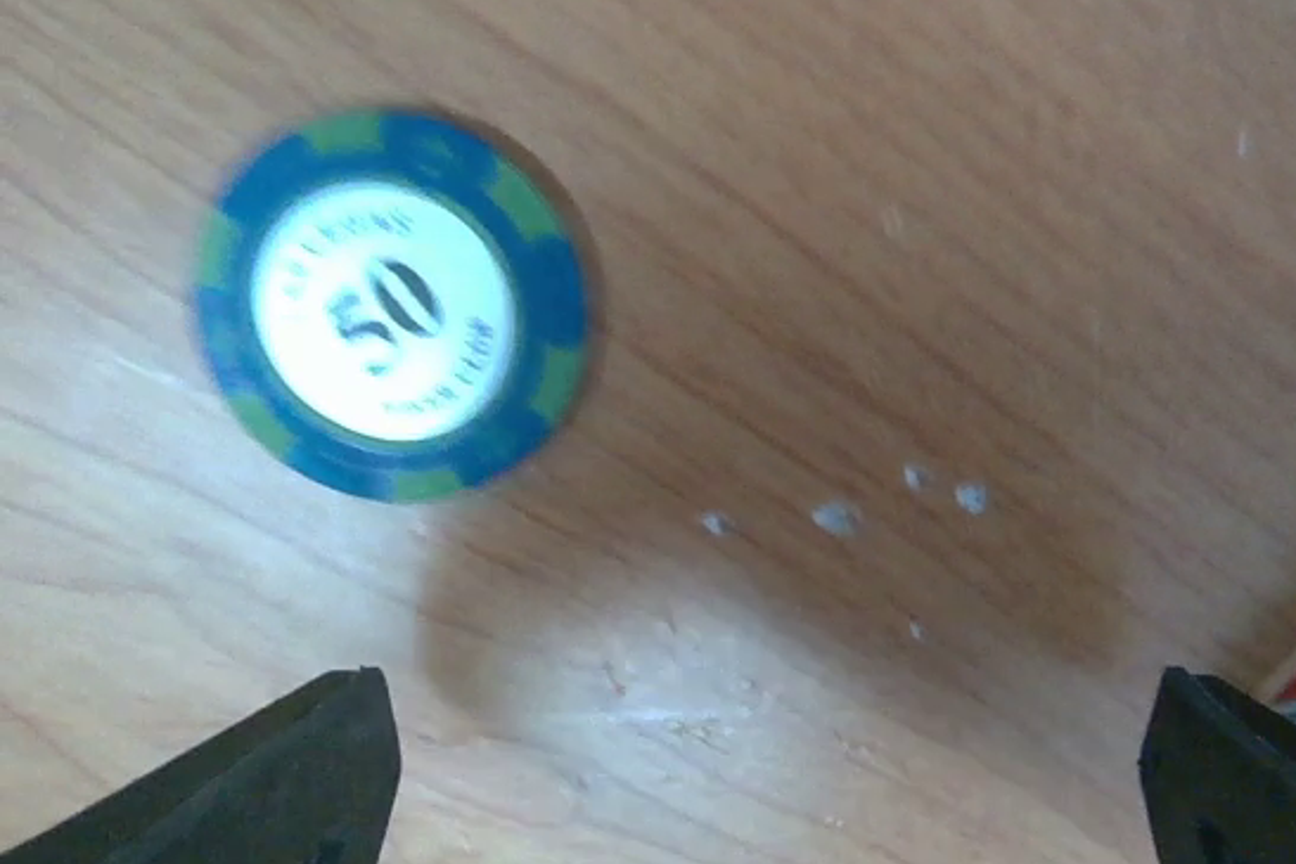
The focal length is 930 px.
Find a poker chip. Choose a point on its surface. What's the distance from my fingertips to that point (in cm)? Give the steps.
Where the fingertips would meet: pixel (769, 722), depth ≈ 9.5 cm
Poker chip: pixel (392, 311), depth ≈ 9.5 cm
Forward = object depth - fingertip depth = 9.5 - 9.5 = 0.0 cm
Right of the fingertips ≈ -3.9 cm
Down from the fingertips ≈ -4.2 cm
Straight-line distance = √(forward² + right² + down²) = √(0.0² + (-3.9)² + (-4.2)²) = 5.7 cm
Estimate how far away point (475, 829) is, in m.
0.112
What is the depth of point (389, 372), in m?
0.097
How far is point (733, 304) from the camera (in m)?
0.096
